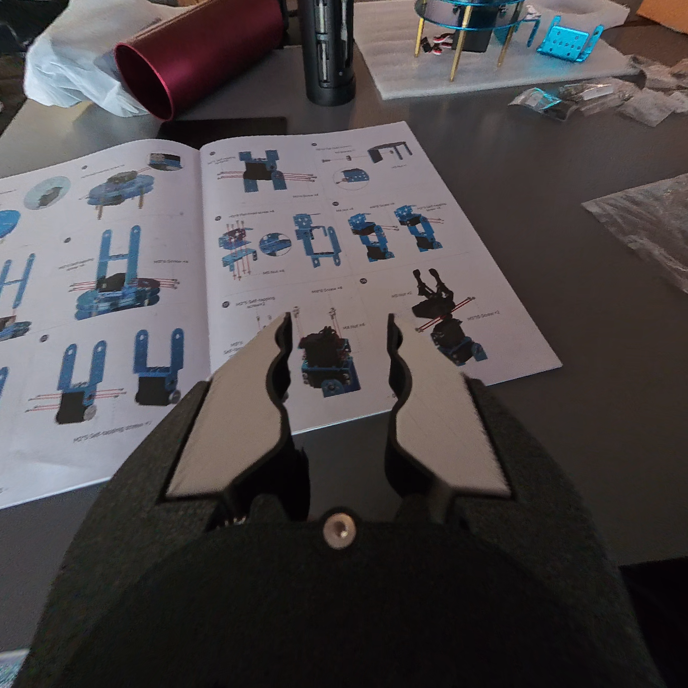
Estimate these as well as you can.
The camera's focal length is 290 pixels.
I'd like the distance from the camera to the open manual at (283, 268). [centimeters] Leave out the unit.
20.9
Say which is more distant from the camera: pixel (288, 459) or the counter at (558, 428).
counter at (558, 428)
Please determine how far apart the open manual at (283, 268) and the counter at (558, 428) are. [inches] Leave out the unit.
7.8
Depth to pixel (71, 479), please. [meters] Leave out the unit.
0.146
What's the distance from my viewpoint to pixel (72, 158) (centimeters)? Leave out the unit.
27.9
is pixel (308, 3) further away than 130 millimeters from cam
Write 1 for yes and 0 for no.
1
